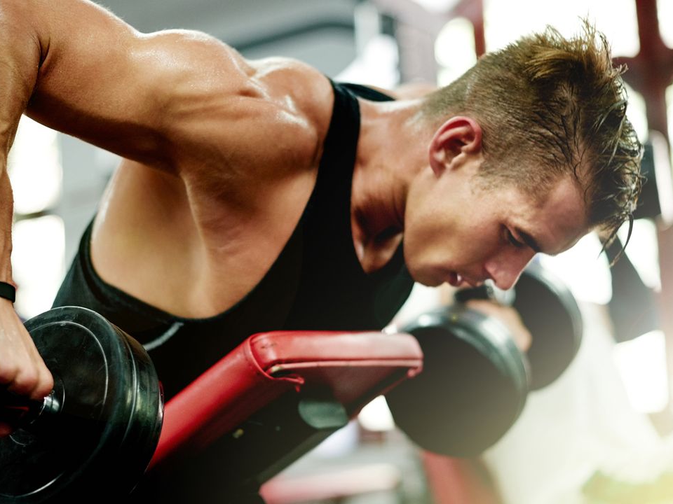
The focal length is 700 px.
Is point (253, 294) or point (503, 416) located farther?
point (503, 416)

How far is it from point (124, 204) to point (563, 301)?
3.30 ft

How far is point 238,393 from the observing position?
88cm

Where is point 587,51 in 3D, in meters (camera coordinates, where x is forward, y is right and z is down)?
(1.07, 0.38, -0.30)

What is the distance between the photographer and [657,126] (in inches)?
111

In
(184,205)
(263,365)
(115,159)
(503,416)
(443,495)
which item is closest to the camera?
(263,365)

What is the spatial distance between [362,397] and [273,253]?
29 cm

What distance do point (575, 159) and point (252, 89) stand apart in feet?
1.61

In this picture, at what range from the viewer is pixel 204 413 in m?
0.87

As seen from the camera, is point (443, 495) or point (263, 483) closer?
point (263, 483)

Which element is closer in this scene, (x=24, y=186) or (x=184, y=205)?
(x=184, y=205)

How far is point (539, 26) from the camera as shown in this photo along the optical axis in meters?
1.16

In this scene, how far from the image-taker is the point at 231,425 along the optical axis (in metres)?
0.92

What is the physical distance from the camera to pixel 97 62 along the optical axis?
82 centimetres

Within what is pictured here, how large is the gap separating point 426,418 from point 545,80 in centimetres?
72

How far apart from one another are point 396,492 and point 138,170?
299cm

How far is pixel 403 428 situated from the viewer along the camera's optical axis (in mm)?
1440

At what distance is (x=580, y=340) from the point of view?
161 cm

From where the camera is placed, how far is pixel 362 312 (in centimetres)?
118

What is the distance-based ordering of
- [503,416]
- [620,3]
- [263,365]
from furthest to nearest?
[620,3] > [503,416] > [263,365]

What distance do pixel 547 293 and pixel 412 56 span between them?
82.7 inches

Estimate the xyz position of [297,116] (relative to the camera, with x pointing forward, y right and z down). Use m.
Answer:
(1.00, -0.06, -0.19)

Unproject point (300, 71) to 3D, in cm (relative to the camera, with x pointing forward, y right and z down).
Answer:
(108, -6, -28)
